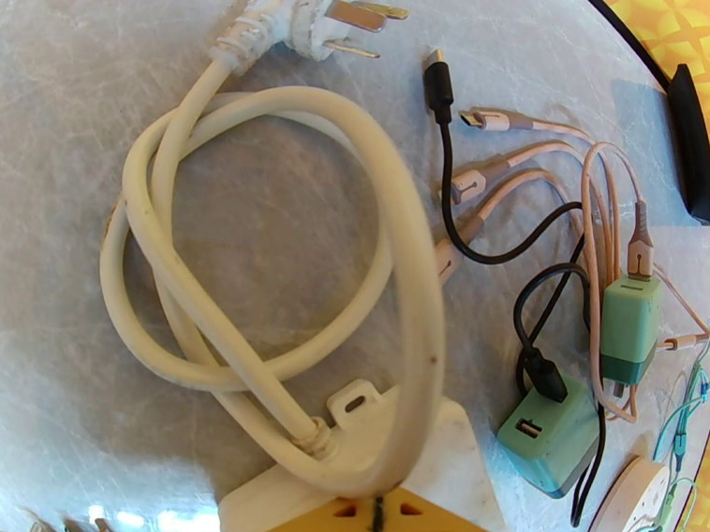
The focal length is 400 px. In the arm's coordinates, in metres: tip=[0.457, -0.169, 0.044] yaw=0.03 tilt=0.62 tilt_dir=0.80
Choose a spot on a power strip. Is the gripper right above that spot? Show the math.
Power strip: at (632, 503)
Going straight down, the gripper lands at: (329, 447)
Error right in the image ≈ 0.210 m
Error up in the image ≈ -0.099 m
Image right, in the arm's axes = (cos(yaw), sin(yaw)) = (cos(0.03), sin(0.03)) = (1.000, 0.030)
Image up, in the arm's axes = (-sin(yaw), cos(yaw)) = (-0.030, 1.000)
Move = error right * image right + error up * image up = 0.210 * (1.000, 0.030) + (-0.099) * (-0.030, 1.000) = (0.213, -0.093) m
Goal = tip + move = (0.457, -0.169) + (0.213, -0.093) = (0.670, -0.262) m
Distance to move = sqrt(0.213^2 + (-0.093)^2) = 0.232 m
Lined up (within 0.02 m)? 0.232 >= 0.02, so no
